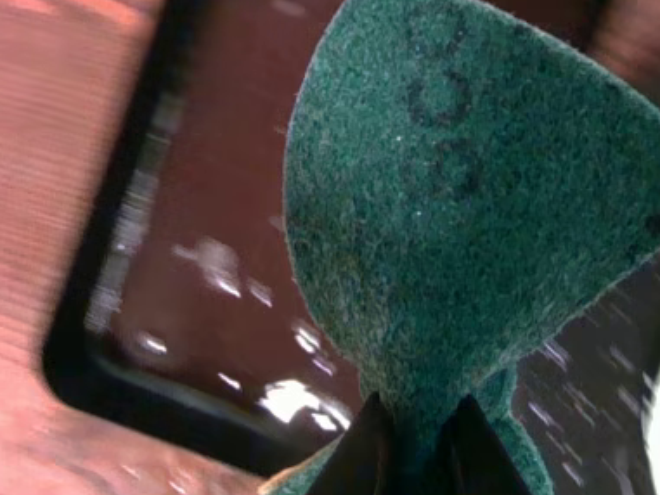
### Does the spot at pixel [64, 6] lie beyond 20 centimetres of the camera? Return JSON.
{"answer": true}

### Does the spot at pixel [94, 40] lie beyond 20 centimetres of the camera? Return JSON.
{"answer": true}

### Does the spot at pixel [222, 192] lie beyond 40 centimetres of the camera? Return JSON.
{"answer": false}

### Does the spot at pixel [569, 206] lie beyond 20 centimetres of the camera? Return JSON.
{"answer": false}

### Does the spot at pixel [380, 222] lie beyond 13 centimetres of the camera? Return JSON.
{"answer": false}

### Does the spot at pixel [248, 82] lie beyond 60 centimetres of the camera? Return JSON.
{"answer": false}

